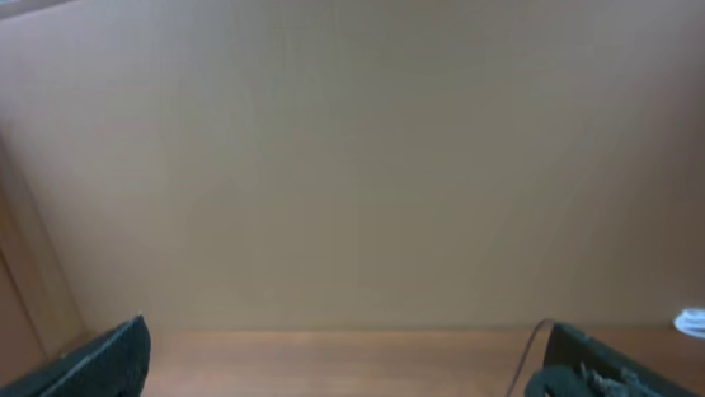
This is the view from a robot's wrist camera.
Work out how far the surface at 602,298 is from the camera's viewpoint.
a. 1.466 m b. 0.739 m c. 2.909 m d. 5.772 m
b
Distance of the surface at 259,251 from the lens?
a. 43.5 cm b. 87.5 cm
b
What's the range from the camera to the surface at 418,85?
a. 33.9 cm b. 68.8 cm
b
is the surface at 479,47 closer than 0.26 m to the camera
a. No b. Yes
a
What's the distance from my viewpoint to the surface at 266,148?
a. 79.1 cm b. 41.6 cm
a
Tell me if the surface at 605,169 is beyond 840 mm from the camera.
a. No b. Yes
a
